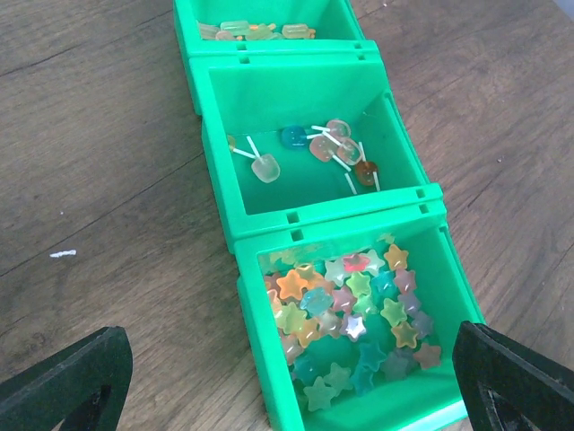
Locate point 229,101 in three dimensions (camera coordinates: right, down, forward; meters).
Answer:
(-0.044, -0.084, 0.252)

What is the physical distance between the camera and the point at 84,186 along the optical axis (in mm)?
249

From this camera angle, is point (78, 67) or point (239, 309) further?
point (78, 67)

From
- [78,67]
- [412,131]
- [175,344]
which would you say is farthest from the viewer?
[412,131]

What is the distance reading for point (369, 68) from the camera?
26.5cm

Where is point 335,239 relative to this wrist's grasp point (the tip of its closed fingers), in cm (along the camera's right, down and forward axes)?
(2.6, -2.3, 11.2)

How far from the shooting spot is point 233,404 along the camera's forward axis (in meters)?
0.227

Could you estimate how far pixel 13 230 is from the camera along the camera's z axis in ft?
0.743

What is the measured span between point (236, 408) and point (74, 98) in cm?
25.7

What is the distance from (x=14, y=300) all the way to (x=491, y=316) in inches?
14.13

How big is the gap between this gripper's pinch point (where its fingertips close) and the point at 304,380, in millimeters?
161

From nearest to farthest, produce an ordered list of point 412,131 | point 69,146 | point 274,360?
1. point 274,360
2. point 69,146
3. point 412,131

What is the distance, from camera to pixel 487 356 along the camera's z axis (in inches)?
3.12

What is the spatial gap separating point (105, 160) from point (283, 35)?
21.1 centimetres

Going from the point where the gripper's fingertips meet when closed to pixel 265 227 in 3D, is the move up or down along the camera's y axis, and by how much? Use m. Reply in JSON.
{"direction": "up", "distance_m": 0.030}

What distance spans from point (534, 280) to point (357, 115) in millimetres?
231

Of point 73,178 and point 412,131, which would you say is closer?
point 73,178

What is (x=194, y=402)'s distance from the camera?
0.221m

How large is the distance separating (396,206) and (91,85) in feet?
0.827

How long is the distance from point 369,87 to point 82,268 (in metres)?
0.253

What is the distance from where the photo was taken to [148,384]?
21.8 cm

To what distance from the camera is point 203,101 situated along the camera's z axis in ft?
0.679

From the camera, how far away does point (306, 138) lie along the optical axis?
30.4 centimetres

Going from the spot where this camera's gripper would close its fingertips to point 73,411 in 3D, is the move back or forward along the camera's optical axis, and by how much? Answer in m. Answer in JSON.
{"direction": "back", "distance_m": 0.019}

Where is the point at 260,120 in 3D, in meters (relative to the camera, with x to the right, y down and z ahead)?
(-0.024, -0.079, 0.284)

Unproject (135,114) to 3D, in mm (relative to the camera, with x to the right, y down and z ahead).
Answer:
(-124, -83, 279)

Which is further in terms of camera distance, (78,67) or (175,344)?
(78,67)
